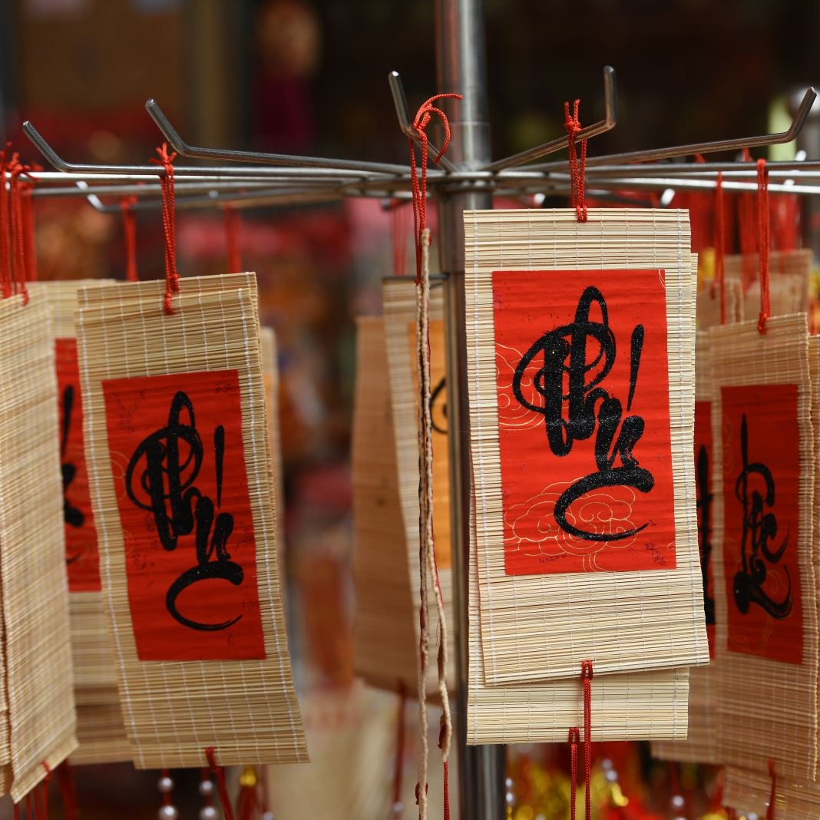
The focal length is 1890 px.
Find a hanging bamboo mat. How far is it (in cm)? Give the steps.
Location: (192, 686)
Edge pixels: (159, 281), (221, 764)
Size in pixels = sqrt((221 - 159)^2 + (764 - 281)^2) = 487 px
Real size: about 23.8 cm
Distance = focal length * real size / size in pixels = 1890 * 23.8 / 487 = 92.4 cm
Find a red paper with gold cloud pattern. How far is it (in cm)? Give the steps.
Location: (583, 420)
Edge pixels: (575, 272), (593, 570)
Size in pixels = sqrt((593 - 575)^2 + (570 - 272)^2) = 299 px
Real size: about 14.2 cm
Distance = focal length * real size / size in pixels = 1890 * 14.2 / 299 = 89.8 cm
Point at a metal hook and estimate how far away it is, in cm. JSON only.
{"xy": [781, 163], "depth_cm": 94.1}
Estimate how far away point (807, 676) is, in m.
0.934
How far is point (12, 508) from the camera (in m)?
0.926
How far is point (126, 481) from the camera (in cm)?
93.4
